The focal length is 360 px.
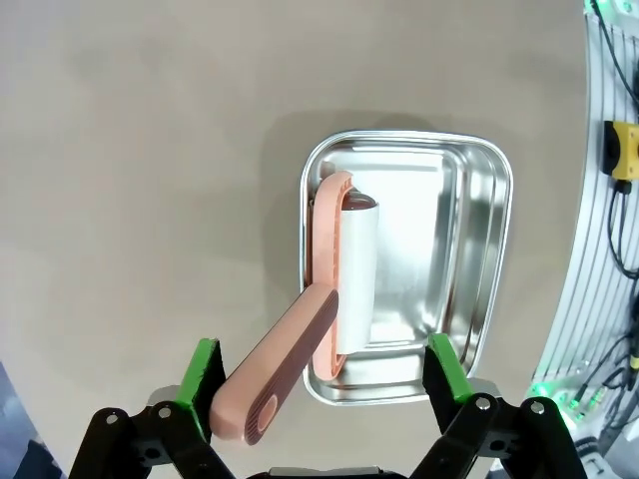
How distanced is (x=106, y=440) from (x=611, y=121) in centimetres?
61.9

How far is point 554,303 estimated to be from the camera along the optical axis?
11.62 inches

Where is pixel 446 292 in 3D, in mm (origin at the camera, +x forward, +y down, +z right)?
(275, 38, 102)

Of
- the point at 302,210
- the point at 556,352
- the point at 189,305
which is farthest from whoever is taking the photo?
the point at 556,352

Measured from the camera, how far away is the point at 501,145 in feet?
0.800

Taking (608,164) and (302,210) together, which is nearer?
(302,210)

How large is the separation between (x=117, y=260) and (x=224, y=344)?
11.0 cm

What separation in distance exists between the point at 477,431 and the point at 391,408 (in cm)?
26.4

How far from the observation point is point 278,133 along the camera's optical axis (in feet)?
0.762

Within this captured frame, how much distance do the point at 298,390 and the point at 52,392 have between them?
27.4 centimetres

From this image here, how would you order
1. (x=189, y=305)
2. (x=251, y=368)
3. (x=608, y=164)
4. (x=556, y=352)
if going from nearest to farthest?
(x=251, y=368), (x=189, y=305), (x=608, y=164), (x=556, y=352)

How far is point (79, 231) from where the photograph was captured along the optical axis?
243 millimetres

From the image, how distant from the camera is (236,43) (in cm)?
21.0

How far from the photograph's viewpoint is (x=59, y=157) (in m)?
0.222

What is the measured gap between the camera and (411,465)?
0.356 m

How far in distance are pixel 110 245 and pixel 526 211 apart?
0.333 metres

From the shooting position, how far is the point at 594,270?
1.499 feet

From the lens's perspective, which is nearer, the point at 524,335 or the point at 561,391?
the point at 524,335

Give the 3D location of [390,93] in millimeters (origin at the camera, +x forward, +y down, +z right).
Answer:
(228, -103, 49)

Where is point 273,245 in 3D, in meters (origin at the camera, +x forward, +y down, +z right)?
(0.258, 0.001, -0.033)

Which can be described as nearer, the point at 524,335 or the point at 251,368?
the point at 251,368

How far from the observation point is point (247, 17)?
0.204 meters

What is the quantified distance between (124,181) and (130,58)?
8.9 centimetres
